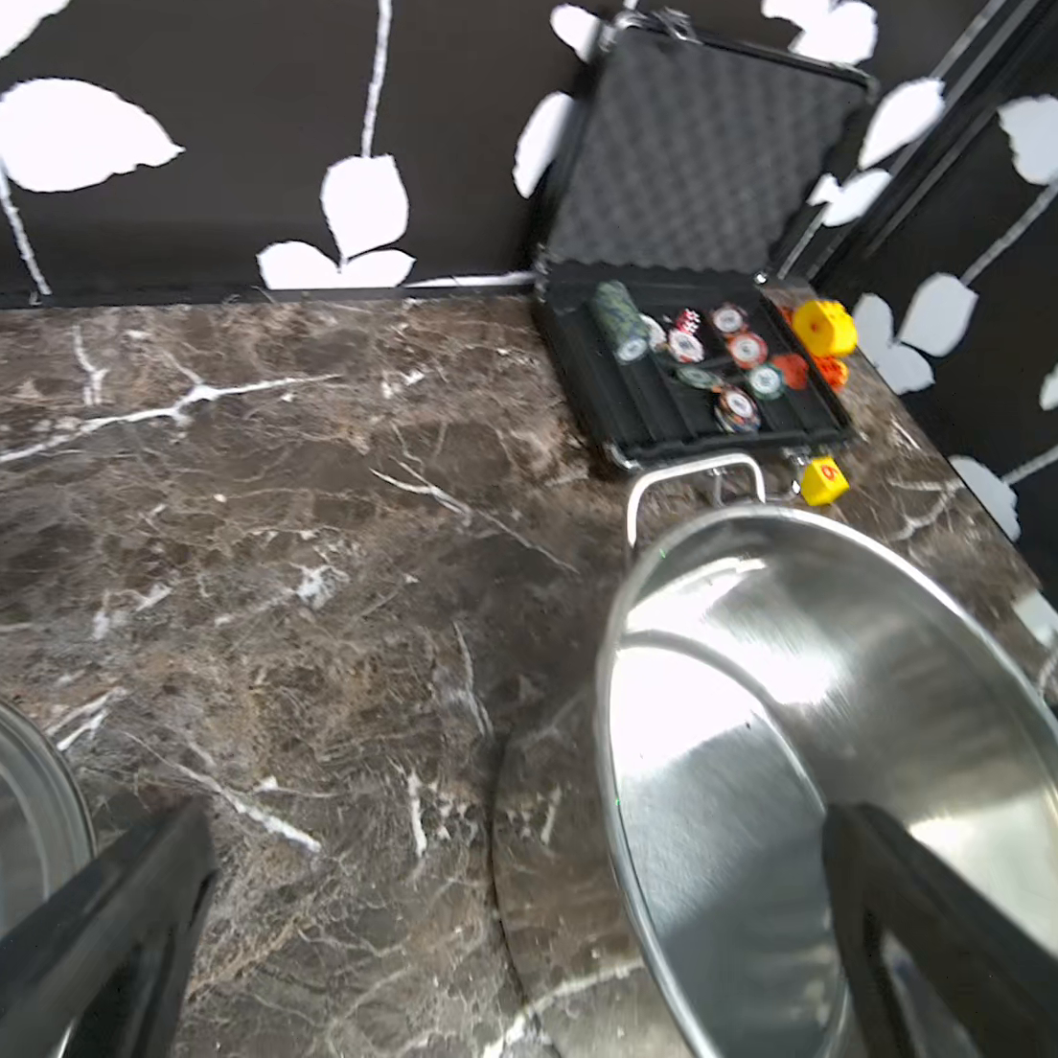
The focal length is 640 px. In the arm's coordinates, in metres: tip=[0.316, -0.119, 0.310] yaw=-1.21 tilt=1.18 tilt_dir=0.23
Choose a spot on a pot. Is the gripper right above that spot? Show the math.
Pot: pixel (800, 680)
Going straight down, the gripper lands at: (330, 969)
Error right in the picture: about 0.276 m
Error up in the picture: about 0.147 m
Picture right, in the arm's axes = (cos(yaw), sin(yaw)) = (cos(-1.21), sin(-1.21)) = (0.353, -0.936)
Picture up, in the arm's axes = (-sin(yaw), cos(yaw)) = (0.936, 0.353)
Move = error right * picture right + error up * picture up = 0.276 * (0.353, -0.936) + 0.147 * (0.936, 0.353) = (0.235, -0.206) m
New position = tip + move = (0.316, -0.119) + (0.235, -0.206) = (0.551, -0.325) m
Distance to move = sqrt(0.235^2 + (-0.206)^2) = 0.313 m
Lined up (within 0.02 m)? 0.313 >= 0.02, so no
